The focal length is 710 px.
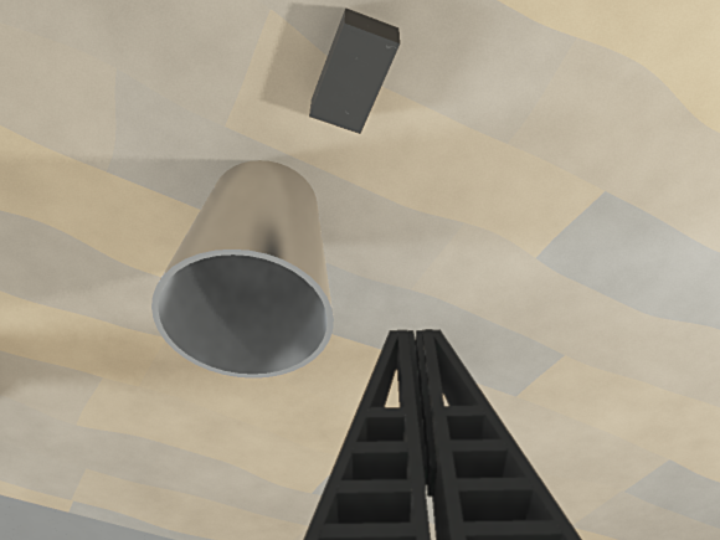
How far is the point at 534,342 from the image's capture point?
0.465 metres

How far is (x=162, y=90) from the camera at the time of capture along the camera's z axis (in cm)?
34.8

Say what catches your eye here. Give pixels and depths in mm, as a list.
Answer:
- cup [250, 293]: 385 mm
- block [354, 71]: 322 mm

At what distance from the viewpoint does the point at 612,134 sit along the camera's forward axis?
36.2cm

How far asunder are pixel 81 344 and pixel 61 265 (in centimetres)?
7.1

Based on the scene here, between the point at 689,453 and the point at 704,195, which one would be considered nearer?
the point at 704,195

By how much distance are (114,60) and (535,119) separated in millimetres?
209

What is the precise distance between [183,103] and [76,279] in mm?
147

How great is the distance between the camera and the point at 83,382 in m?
0.498

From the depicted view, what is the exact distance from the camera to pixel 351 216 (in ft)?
1.308

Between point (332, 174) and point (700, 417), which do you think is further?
point (700, 417)

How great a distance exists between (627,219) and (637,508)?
31.2cm

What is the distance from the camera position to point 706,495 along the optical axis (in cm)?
58.2

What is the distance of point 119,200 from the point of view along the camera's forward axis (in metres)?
0.393

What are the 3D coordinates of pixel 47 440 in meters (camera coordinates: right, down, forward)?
(-0.240, 0.131, 0.544)

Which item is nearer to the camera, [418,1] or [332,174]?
[418,1]

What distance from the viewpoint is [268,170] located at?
0.366 meters

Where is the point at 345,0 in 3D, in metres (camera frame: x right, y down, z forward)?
(-0.006, -0.122, 0.318)
